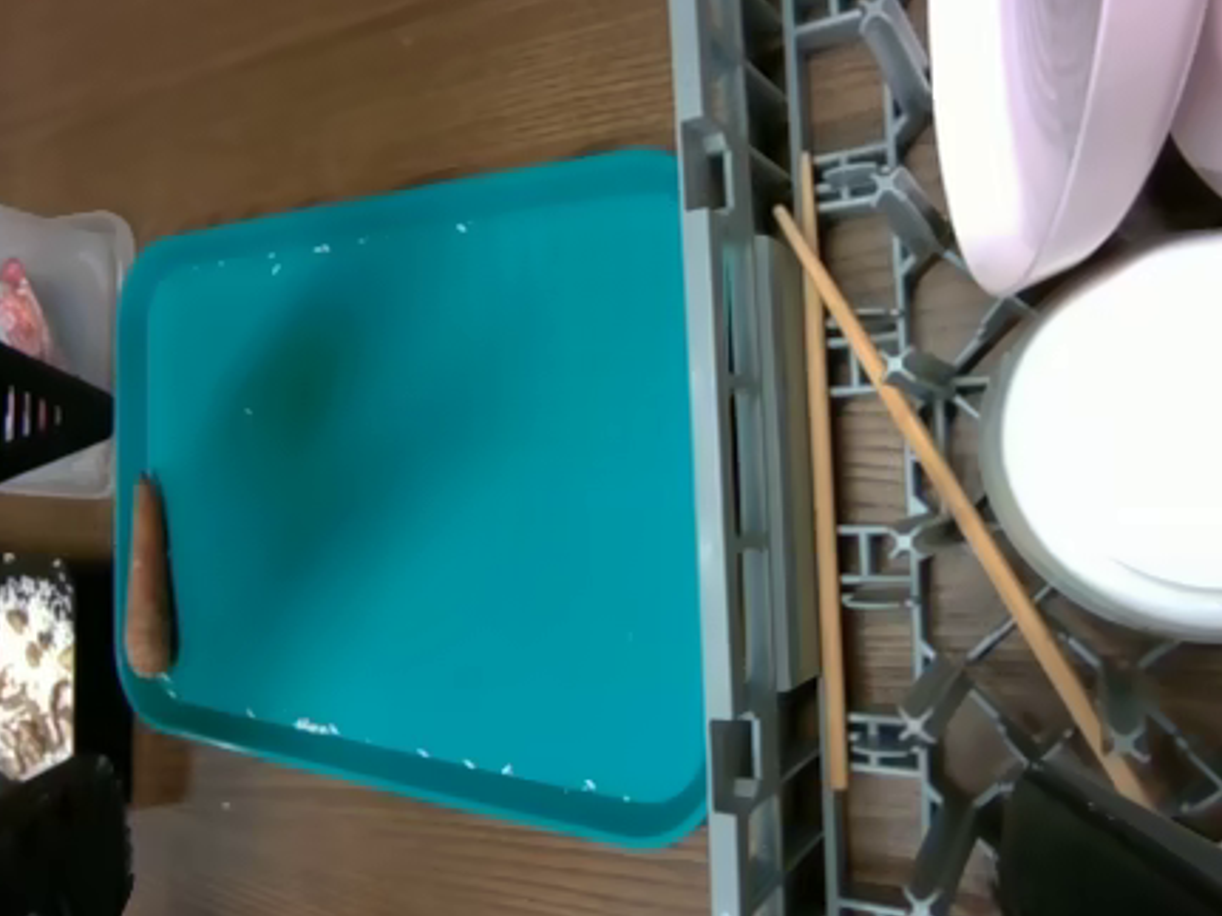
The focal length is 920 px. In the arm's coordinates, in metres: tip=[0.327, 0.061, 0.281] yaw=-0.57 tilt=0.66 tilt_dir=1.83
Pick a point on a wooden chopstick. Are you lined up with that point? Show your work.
Wooden chopstick: at (1013, 596)
Going straight down, the gripper lands at: (943, 563)
Error right in the picture ≈ 0.026 m
Error up in the picture ≈ -0.006 m
Picture right, in the arm's axes = (cos(yaw), sin(yaw)) = (cos(-0.57), sin(-0.57)) = (0.842, -0.540)
Picture up, in the arm's axes = (-sin(yaw), cos(yaw)) = (0.540, 0.842)
Move = error right · picture right + error up · picture up = 0.026 · (0.842, -0.540) + (-0.006) · (0.540, 0.842) = (0.019, -0.019) m
Target = tip + move = (0.327, 0.061) + (0.019, -0.019) = (0.346, 0.042) m
Length of the move = √(0.019² + (-0.019)²) = 0.027 m
Lined up (within 0.02 m)? 0.027 ≥ 0.02, so no
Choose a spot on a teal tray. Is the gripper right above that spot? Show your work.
Teal tray: at (404, 358)
Going straight down, the gripper lands at: (943, 563)
Error right in the picture ≈ -0.263 m
Error up in the picture ≈ 0.092 m
Picture right, in the arm's axes = (cos(yaw), sin(yaw)) = (cos(-0.57), sin(-0.57)) = (0.842, -0.540)
Picture up, in the arm's axes = (-sin(yaw), cos(yaw)) = (0.540, 0.842)
Move = error right · picture right + error up · picture up = -0.263 · (0.842, -0.540) + 0.092 · (0.540, 0.842) = (-0.172, 0.219) m
Target = tip + move = (0.327, 0.061) + (-0.172, 0.219) = (0.155, 0.280) m
Length of the move = √((-0.172)² + 0.219²) = 0.278 m
Lined up (within 0.02 m)? 0.278 ≥ 0.02, so no
